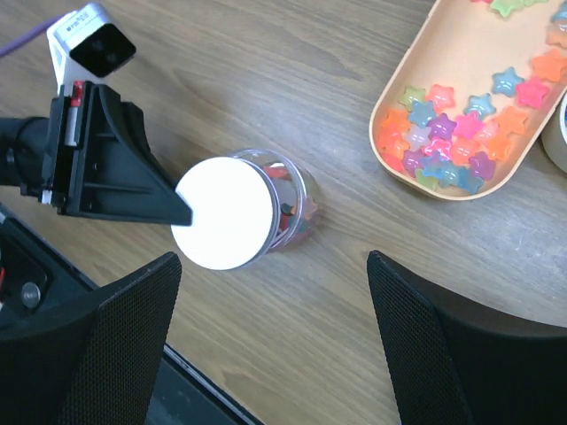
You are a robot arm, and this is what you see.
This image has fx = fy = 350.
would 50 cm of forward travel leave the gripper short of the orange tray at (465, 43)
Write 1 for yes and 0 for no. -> 0
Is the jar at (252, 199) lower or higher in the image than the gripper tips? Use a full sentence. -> In the image, the jar at (252, 199) appears higher than the gripper tips.
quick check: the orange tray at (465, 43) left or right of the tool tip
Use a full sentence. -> Relative to the gripper, the orange tray at (465, 43) is on the right.
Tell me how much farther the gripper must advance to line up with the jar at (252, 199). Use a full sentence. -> Depth-wise, along the approach, the jar at (252, 199) lies in front of the fingers by 8.0 cm.
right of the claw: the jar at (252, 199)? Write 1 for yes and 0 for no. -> 0
